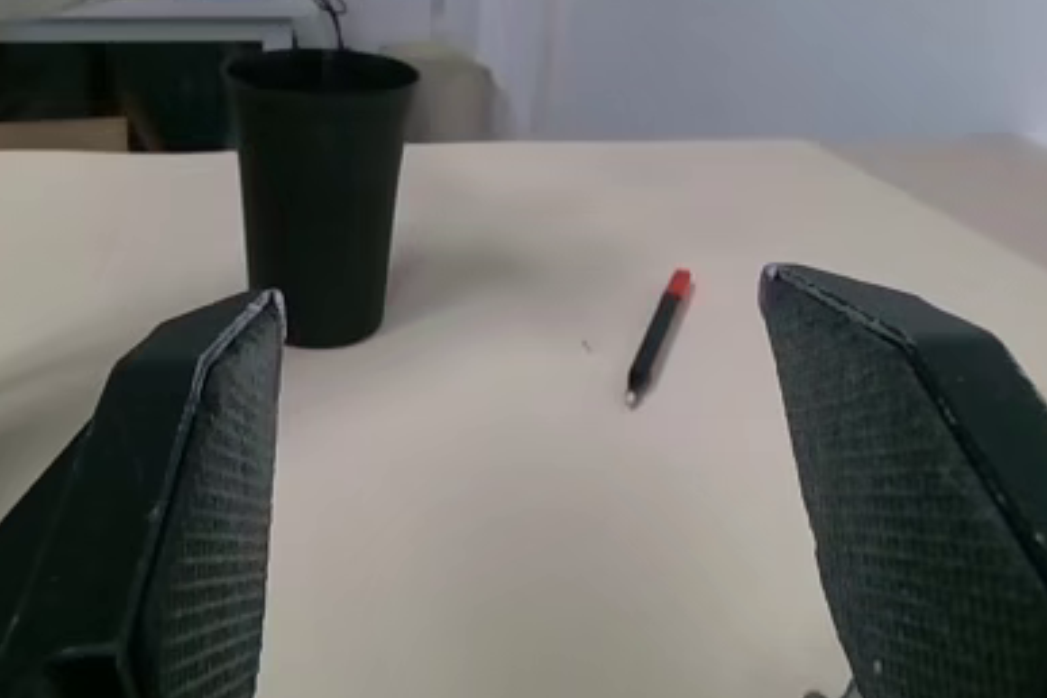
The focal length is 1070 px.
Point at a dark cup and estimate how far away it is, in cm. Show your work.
Pixel: (312, 255)
Endpoints: (244, 198), (396, 198)
Size in pixels = 396 − 244 = 152 px
True size ≈ 6.5 cm
Distance = focal length × true size ÷ size in pixels = 1070 × 6.5 ÷ 152 = 45.8 cm
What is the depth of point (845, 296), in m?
0.087
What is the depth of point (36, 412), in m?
0.399
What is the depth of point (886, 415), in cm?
7.7
